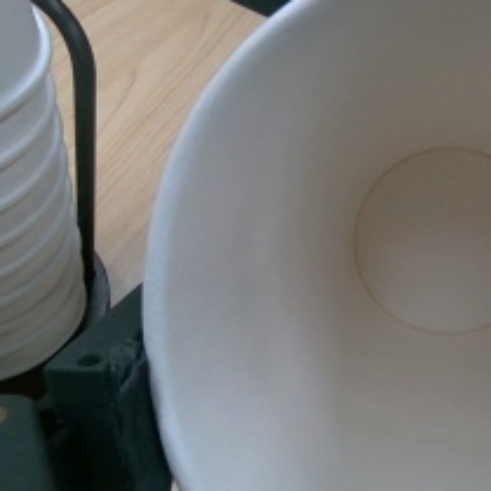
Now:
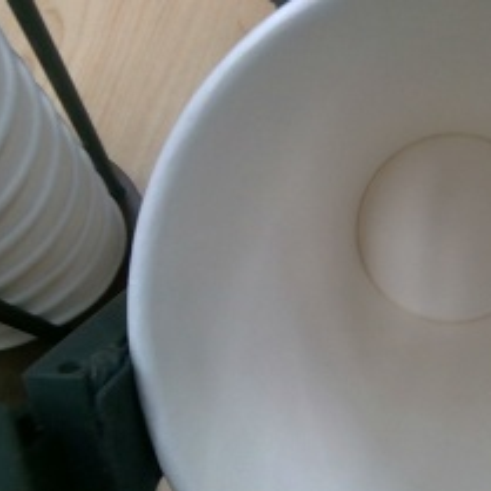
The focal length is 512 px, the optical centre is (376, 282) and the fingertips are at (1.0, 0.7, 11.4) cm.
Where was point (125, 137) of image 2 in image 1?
[108, 231]
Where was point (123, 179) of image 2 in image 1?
[97, 265]
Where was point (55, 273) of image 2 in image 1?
[10, 325]
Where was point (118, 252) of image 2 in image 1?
[72, 326]
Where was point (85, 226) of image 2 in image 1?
[54, 291]
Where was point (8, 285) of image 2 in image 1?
out of view
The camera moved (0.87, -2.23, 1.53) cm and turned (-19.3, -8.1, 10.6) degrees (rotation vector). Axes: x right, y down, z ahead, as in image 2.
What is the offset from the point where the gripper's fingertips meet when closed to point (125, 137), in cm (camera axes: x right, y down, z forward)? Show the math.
Match in image 1: (108, 231)
Lens distortion: small
Without the rotation = (108, 231) rotated by (19.3, 8.1, -10.6) degrees = (157, 101)
Shift in y = 101 - 137 = -36 px
Pixels from centre = 101 - 282 = -181 px
Depth = (focal length * move down - pixels from centre * move ahead) / shift = (512 * (-2.23) - (-181) * 1.53) / (-36) = (-1141.76 - (-276.93)) / (-36) = -864.83 / (-36) = 24.0 cm
Right of the camera = (x - centre x) * depth / focal length = (125 - 376) * 24.0 / 512 = -11.8 cm
Down from the camera = (y - centre y) * depth / focal length = (137 - 282) * 24.0 / 512 = -6.8 cm
From the fingertips = (right, down, depth) - fingertips = (-11.8, -6.8, 24.0) - (1.0, 0.7, 11.4) = (-12.8, -7.5, 12.6) cm
Would the fingertips close on that exact spot? no
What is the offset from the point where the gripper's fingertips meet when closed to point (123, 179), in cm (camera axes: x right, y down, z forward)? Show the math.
Match in image 1: (97, 265)
Lens distortion: small
Without the rotation = (97, 265) rotated by (19.3, 8.1, -10.6) degrees = (159, 138)
Shift in y = 138 - 179 = -41 px
Pixels from centre = 138 - 282 = -144 px
Depth = (focal length * move down - pixels from centre * move ahead) / shift = (512 * (-2.23) - (-144) * 1.53) / (-41) = (-1141.76 - (-220.32)) / (-41) = -921.44 / (-41) = 22.5 cm
Right of the camera = (x - centre x) * depth / focal length = (123 - 376) * 22.5 / 512 = -11.1 cm
Down from the camera = (y - centre y) * depth / focal length = (179 - 282) * 22.5 / 512 = -4.5 cm
From the fingertips = (right, down, depth) - fingertips = (-11.1, -4.5, 22.5) - (1.0, 0.7, 11.4) = (-12.1, -5.2, 11.1) cm
Would the fingertips close on that exact spot? no
